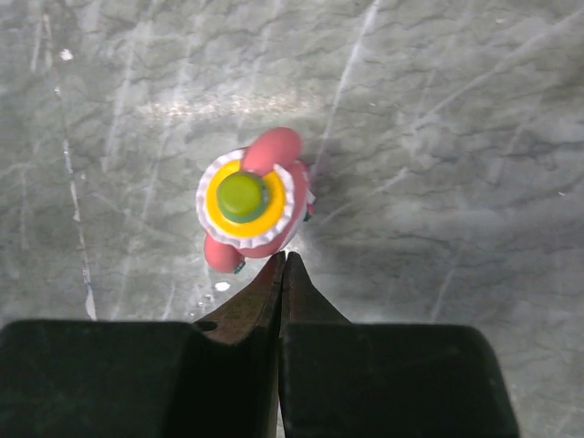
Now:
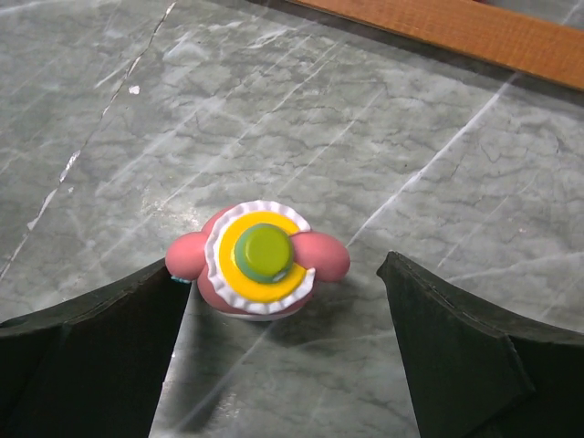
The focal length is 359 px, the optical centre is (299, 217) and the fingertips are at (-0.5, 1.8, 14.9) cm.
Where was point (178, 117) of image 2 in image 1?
[121, 63]
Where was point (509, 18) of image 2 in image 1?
out of view
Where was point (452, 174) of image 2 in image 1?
out of view
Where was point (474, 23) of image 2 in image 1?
out of view
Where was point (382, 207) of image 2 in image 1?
[350, 63]
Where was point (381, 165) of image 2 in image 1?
[332, 16]
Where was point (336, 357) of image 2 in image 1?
[358, 215]
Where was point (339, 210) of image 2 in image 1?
[310, 86]
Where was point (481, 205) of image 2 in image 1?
[450, 12]
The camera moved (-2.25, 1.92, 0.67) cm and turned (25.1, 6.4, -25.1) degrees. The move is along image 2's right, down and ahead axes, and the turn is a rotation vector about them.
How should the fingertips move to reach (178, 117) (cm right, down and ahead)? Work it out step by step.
In image 1: (121, 63)
Lens distortion: small
Corrected for the turn = (121, 63) rotated by (-25.1, -6.4, 25.1) degrees = (140, 158)
Parallax in y = 158 - 117 = 41 px
Pixels from centre = 158 - 217 = -59 px
Depth = (focal length * move down - pixels from centre * move ahead) / parallax = (359 * 1.92 - (-59) * 0.67) / 41 = (689.28 - (-39.53)) / 41 = 728.81 / 41 = 17.8 cm
Right of the camera = (x - centre x) * depth / focal length = (178 - 299) * 17.8 / 359 = -6.0 cm
Down from the camera = (y - centre y) * depth / focal length = (117 - 217) * 17.8 / 359 = -5.0 cm
Offset = (right, down, depth) - fingertips = (-6.0, -5.0, 17.8) - (-0.5, 1.8, 14.9) = (-5.5, -6.8, 2.9) cm
Would the fingertips close on that exact spot? no
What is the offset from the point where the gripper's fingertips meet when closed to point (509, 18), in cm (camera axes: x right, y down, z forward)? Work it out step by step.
In image 1: out of view, so can't triangulate
Depth ~ 15.1 cm
Right of the camera ~ 9.0 cm
Down from the camera ~ -8.5 cm
Offset = (right, down, depth) - fingertips = (9.0, -8.5, 15.1) - (-0.5, 1.8, 14.9) = (9.5, -10.3, 0.2) cm
Would the fingertips close on that exact spot? no
